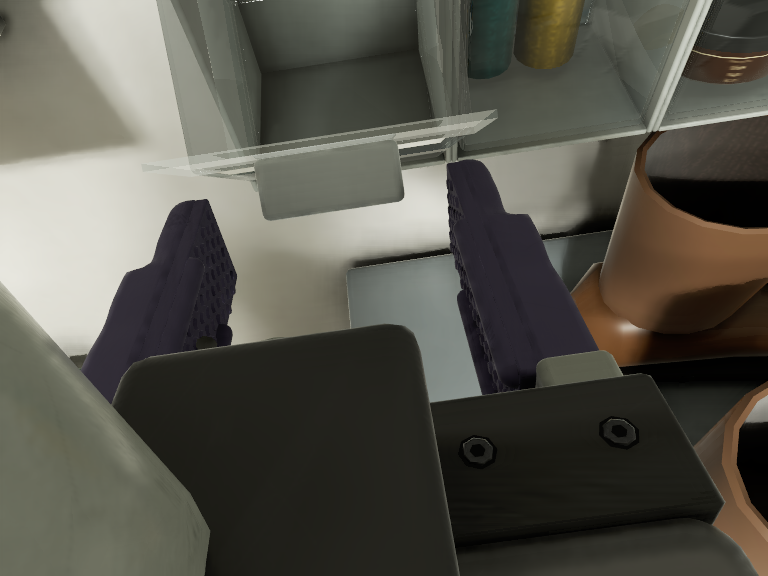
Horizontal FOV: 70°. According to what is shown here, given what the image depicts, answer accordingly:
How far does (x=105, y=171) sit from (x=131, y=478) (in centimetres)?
41.2

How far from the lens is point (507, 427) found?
0.071 meters

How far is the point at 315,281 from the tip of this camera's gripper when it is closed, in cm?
37.4

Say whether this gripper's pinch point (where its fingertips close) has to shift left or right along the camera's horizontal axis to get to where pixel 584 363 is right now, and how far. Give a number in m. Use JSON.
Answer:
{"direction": "right", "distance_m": 0.046}

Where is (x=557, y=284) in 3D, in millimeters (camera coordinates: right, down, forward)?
(33, -1, 104)

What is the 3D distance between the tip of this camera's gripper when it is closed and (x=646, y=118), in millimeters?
191

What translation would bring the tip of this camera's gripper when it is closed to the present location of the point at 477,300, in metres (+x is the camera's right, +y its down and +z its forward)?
(0.032, 0.021, -0.050)

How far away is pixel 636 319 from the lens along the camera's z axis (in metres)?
0.342

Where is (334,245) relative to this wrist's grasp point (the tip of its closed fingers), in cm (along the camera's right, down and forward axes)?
(-3.0, -1.9, 32.5)

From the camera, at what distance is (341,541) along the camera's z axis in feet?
0.131

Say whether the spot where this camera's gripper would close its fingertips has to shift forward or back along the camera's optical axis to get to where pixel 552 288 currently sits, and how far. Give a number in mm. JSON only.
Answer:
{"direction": "back", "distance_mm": 53}

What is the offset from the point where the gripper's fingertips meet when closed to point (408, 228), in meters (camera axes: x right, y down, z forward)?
(0.035, -0.033, 0.317)

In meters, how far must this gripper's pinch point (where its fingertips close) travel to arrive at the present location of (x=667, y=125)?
0.198

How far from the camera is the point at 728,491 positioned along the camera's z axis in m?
0.195

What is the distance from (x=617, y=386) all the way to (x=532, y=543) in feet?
0.082

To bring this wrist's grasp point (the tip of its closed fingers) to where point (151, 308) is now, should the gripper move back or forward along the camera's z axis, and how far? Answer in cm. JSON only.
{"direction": "back", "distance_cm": 4.3}

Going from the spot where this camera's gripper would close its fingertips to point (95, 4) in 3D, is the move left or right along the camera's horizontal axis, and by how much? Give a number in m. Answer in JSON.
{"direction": "left", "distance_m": 0.138}

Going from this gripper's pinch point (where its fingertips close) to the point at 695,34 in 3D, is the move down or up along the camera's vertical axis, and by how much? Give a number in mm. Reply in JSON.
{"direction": "up", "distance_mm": 86}

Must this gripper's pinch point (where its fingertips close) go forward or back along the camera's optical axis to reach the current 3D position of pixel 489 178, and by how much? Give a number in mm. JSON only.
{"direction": "back", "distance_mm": 19}

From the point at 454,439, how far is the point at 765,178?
326mm
